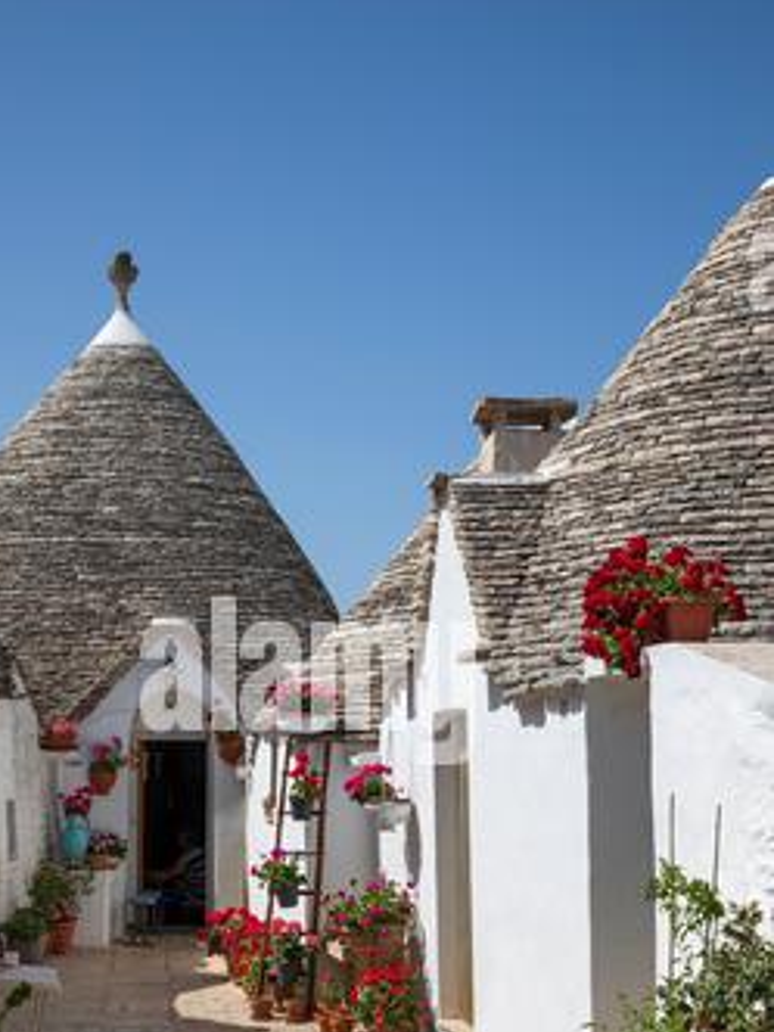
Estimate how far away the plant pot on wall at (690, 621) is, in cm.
784.4
